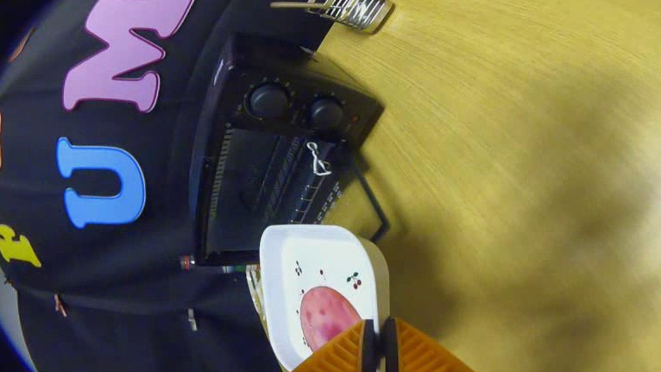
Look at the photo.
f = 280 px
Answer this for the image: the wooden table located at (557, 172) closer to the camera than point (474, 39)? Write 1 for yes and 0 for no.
1
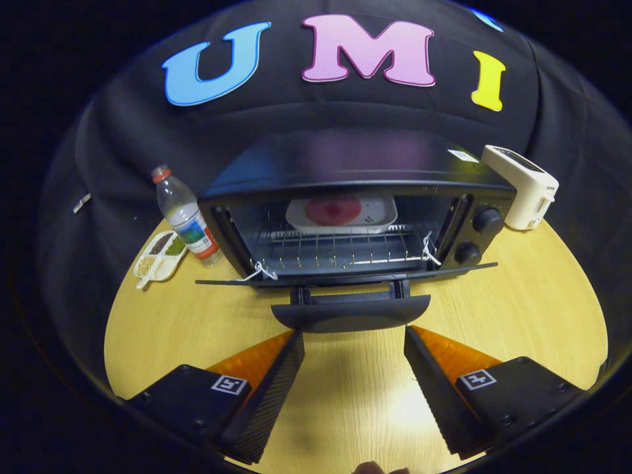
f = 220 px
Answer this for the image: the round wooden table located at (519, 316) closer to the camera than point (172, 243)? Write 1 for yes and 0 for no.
1
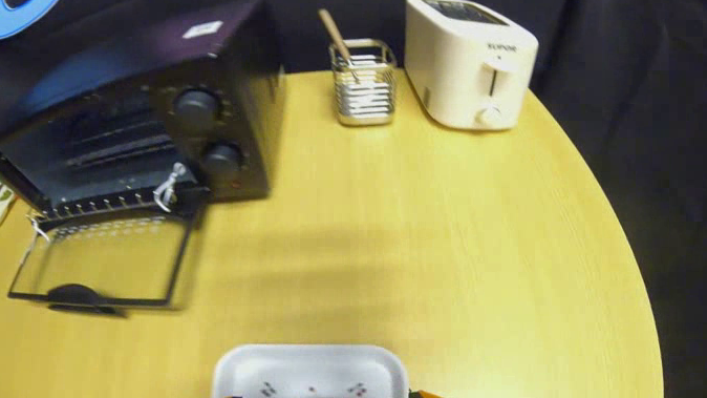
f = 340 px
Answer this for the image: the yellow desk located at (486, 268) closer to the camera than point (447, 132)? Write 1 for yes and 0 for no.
1
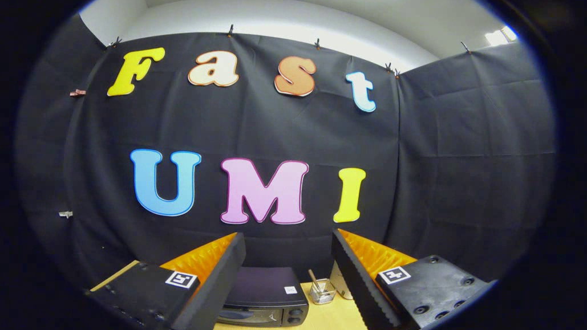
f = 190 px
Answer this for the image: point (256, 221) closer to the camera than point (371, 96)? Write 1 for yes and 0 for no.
1
